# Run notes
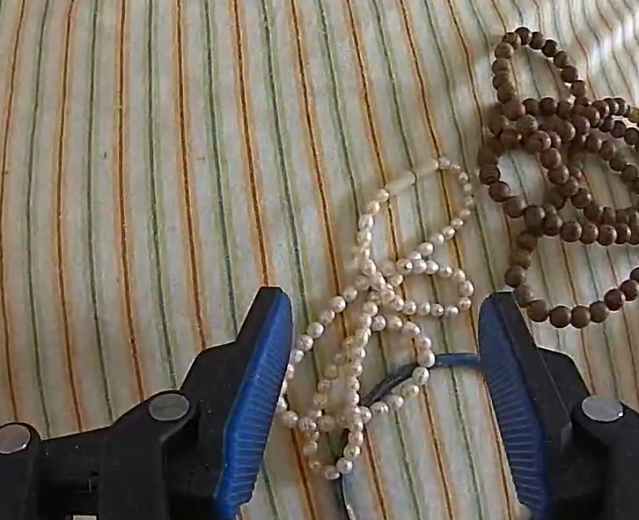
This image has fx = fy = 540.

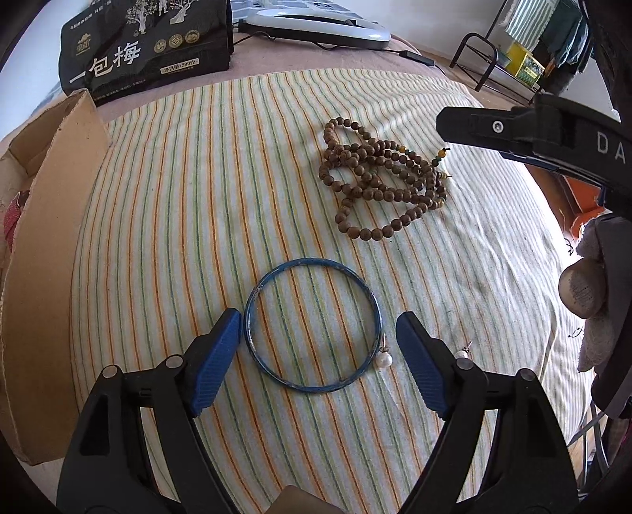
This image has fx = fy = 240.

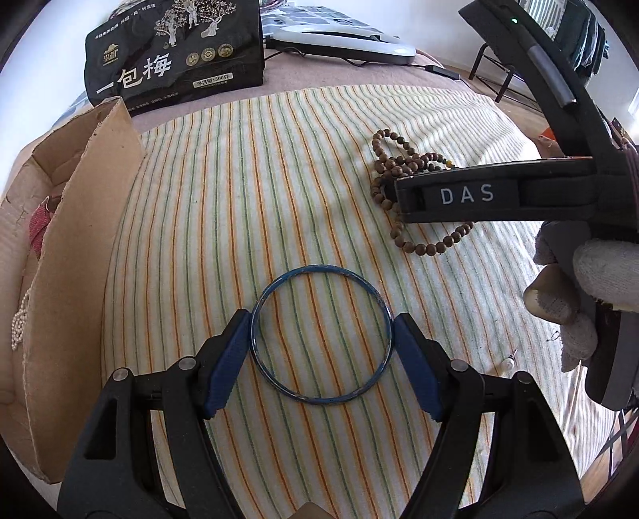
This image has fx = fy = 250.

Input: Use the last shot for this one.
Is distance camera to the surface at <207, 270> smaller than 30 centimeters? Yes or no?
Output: yes
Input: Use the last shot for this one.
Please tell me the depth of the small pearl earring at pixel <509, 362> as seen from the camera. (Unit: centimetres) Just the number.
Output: 10.7
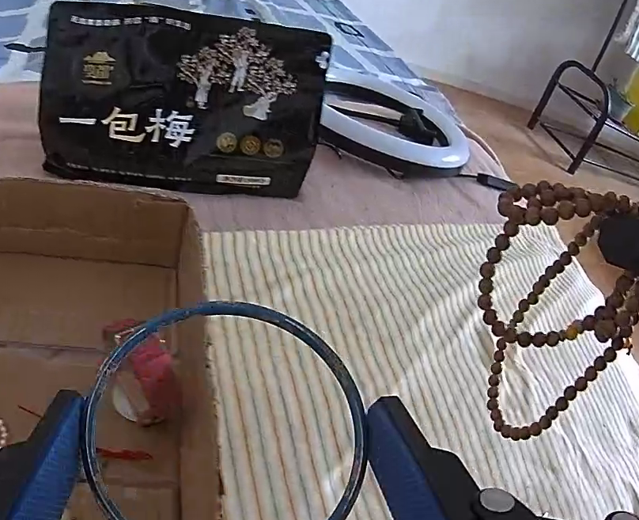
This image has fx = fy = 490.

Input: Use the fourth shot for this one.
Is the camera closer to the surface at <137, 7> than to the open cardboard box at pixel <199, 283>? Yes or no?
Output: no
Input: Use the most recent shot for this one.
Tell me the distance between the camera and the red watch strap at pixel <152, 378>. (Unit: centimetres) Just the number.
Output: 21.5
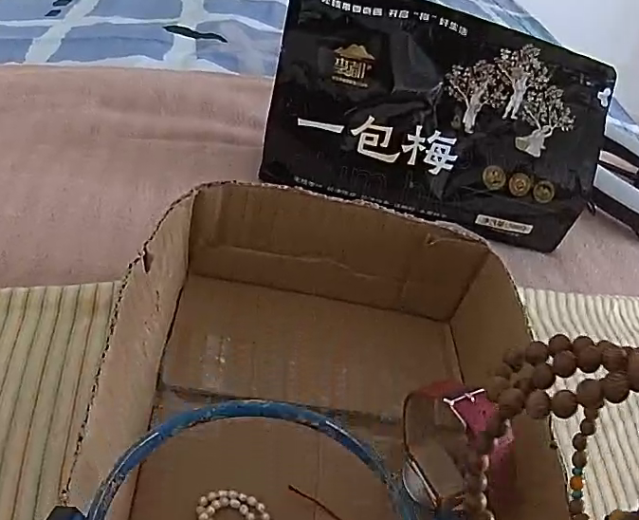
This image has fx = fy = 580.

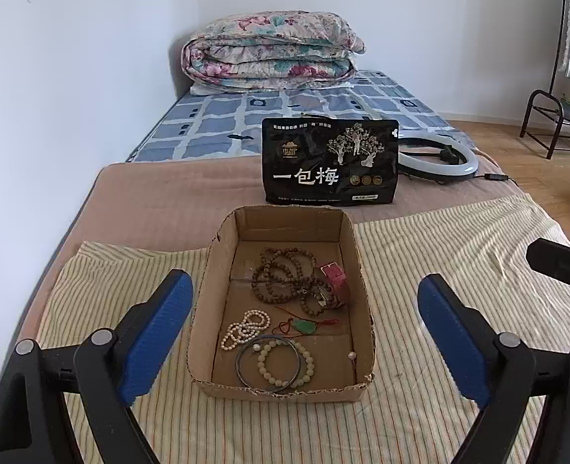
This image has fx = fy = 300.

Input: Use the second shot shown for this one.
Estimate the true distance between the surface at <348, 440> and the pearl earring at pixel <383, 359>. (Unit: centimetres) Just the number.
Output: 4.9
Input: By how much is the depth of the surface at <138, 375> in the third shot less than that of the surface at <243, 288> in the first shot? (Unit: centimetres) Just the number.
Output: 8.4
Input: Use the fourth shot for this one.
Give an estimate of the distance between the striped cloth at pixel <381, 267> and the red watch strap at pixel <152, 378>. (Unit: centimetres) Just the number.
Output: 24.6
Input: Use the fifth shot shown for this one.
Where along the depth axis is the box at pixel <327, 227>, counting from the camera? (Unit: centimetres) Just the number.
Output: 30.6
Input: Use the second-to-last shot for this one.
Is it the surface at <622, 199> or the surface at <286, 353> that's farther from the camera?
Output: surface at <622, 199>
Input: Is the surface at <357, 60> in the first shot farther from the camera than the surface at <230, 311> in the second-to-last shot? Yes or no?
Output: no
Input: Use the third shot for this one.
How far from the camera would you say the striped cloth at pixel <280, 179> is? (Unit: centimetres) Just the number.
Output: 15.6
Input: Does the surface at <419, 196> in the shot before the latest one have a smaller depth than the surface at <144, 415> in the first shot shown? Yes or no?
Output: no
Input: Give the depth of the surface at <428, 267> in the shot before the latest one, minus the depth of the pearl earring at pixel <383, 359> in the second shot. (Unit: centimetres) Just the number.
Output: 20.2
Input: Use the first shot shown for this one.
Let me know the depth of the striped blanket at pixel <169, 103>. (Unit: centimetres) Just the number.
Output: 15.4
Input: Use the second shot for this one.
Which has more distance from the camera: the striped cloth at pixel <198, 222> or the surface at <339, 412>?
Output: striped cloth at pixel <198, 222>
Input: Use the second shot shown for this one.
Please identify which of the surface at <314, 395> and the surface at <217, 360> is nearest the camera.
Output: surface at <217, 360>
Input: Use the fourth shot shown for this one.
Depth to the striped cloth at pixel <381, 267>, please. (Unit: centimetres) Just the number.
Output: 41.7
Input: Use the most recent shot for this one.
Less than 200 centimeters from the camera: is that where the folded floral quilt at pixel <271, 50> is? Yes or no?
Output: yes
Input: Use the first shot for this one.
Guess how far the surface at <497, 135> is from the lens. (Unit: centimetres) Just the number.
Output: 16.4
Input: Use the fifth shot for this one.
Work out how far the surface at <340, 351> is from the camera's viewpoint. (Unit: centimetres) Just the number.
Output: 30.1
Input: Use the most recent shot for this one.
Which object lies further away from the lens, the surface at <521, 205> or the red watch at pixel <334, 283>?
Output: surface at <521, 205>
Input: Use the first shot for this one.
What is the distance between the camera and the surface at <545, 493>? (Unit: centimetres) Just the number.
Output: 6.4
